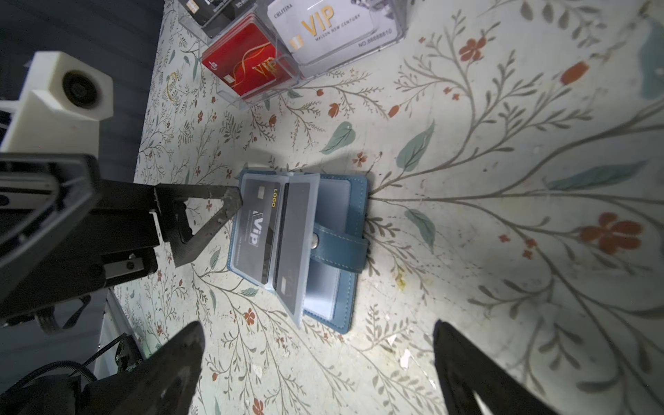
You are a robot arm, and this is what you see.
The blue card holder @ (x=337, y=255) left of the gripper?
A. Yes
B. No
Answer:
B. No
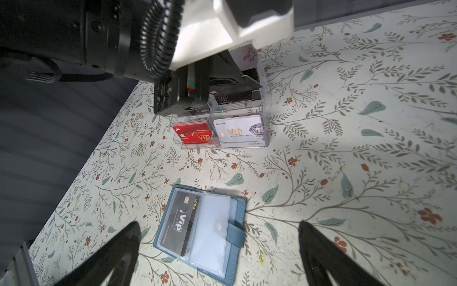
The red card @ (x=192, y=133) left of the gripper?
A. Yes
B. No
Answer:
A. Yes
